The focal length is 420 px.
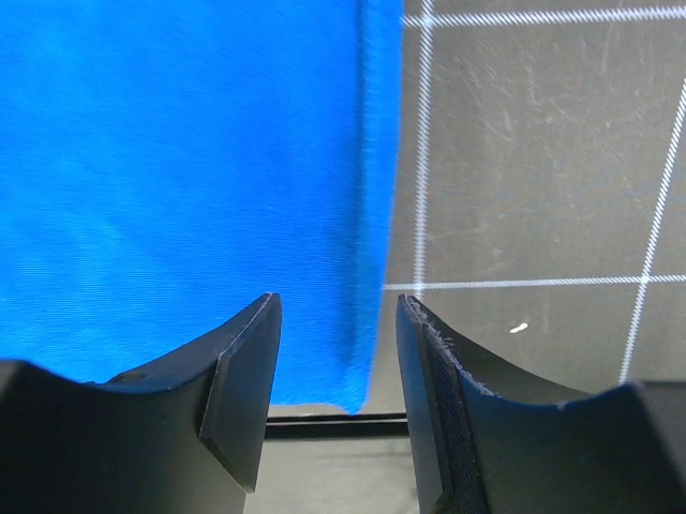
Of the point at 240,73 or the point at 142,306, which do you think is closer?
the point at 240,73

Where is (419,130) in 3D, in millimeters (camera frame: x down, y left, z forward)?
(-52, -31, 171)

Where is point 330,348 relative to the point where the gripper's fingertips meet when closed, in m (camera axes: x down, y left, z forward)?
(0.025, 0.004, 0.047)

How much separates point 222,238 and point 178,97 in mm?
58

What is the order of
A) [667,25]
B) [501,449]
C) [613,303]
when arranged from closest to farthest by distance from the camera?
[501,449], [667,25], [613,303]

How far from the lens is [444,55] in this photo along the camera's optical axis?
0.531ft

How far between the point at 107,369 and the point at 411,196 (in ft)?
0.545

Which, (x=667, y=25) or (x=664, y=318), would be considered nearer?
(x=667, y=25)

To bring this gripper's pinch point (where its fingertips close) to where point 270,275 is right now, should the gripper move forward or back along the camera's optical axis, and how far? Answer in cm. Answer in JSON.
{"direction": "forward", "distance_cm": 3.5}

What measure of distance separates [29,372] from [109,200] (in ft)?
0.523

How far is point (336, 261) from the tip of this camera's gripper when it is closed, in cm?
3.8

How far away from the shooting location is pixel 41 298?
0.191 m

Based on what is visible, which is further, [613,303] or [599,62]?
[613,303]

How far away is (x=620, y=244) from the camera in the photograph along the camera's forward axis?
186 mm

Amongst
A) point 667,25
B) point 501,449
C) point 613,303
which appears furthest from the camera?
point 613,303

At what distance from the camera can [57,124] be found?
16.5 centimetres

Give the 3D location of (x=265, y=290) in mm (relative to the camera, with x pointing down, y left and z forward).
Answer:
(15, 35, 187)

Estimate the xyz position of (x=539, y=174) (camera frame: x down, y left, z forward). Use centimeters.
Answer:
(-3.5, -8.2, 17.6)

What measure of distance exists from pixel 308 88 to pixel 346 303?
0.303 ft

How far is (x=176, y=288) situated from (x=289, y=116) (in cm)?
9.1

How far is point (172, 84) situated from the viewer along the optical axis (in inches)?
6.38

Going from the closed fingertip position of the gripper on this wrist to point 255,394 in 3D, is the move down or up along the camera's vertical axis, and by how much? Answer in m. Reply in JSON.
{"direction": "down", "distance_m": 0.018}

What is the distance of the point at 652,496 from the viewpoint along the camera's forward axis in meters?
0.033

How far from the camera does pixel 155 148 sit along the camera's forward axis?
0.169m

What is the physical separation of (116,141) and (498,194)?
0.160 metres

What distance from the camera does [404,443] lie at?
0.721 ft

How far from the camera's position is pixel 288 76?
0.161 meters
